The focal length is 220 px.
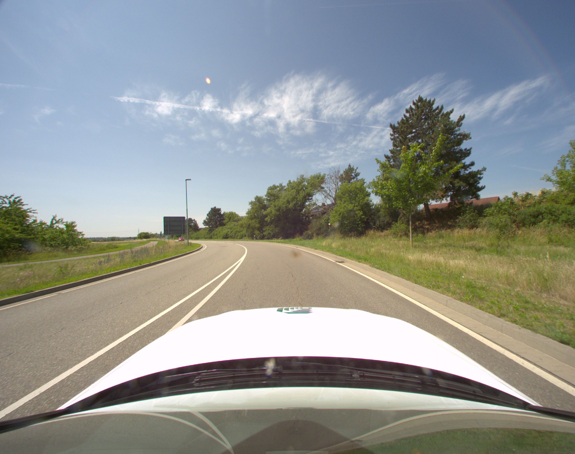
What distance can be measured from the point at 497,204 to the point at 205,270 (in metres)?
20.2

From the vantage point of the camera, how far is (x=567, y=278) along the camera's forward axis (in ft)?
14.2

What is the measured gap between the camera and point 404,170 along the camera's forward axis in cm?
1148

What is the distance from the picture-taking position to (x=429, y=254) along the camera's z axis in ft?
26.4

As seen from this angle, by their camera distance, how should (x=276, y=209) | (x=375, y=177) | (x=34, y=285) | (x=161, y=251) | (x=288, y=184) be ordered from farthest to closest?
(x=288, y=184)
(x=276, y=209)
(x=375, y=177)
(x=161, y=251)
(x=34, y=285)

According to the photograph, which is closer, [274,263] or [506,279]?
[506,279]

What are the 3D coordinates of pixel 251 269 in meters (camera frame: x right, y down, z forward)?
(-1.52, 1.66, 8.17)

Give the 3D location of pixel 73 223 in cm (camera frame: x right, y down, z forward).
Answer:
(-2985, -27, 2946)

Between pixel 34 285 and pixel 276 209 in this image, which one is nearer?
pixel 34 285

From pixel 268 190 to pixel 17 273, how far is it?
38342 millimetres

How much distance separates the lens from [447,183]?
60.4 ft

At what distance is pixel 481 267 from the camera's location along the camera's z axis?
19.2 ft

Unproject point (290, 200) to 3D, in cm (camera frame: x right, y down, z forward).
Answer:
(-24, -422, 3692)

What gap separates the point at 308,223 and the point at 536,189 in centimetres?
2745

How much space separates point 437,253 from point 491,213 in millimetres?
12729

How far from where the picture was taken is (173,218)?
118ft

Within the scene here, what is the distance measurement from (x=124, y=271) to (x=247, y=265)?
5537 mm

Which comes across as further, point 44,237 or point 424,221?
point 44,237

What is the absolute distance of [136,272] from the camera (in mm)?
9456

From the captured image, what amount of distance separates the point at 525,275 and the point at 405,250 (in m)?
5.15

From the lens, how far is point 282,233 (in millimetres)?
39909

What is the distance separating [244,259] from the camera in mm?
11205

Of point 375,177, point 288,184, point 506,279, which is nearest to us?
point 506,279
